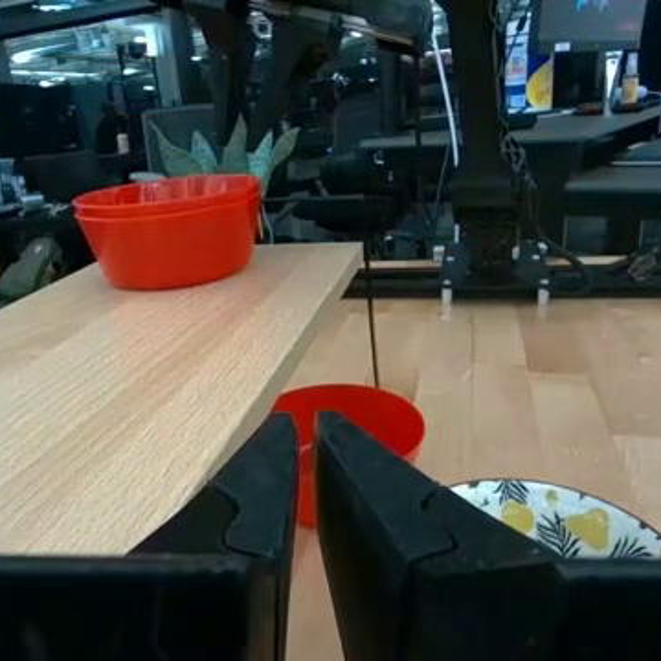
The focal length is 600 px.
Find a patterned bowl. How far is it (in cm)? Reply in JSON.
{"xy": [579, 524], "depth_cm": 28.6}
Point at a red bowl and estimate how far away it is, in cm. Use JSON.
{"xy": [166, 250], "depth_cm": 35.7}
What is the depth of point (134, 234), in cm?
35.0
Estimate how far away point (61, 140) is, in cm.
356.2
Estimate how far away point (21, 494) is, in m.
0.183
